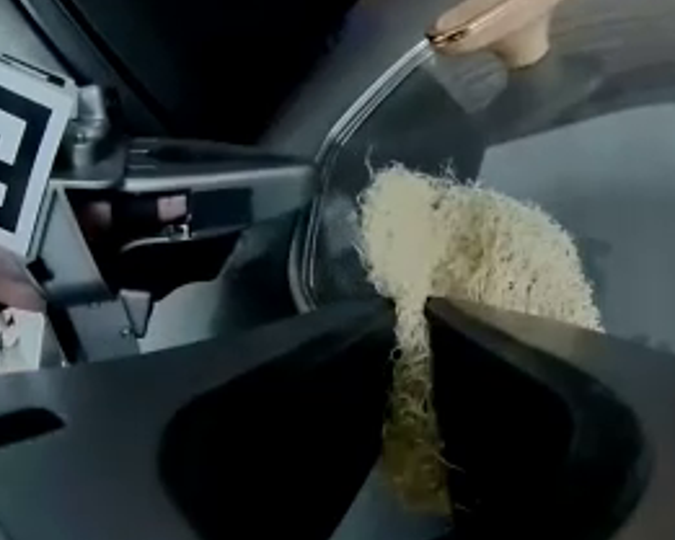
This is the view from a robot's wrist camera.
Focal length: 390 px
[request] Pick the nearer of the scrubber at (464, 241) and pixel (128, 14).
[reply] The closer one is the scrubber at (464, 241).
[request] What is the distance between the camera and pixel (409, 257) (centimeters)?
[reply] The depth is 11.9 centimeters.
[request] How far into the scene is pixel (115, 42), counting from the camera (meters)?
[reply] About 0.278 meters.
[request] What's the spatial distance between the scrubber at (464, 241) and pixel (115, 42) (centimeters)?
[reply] About 32.9 centimeters.
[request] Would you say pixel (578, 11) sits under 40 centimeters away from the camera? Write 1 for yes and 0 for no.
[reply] 1
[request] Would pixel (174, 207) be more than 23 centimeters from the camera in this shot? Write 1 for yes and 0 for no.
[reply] 0
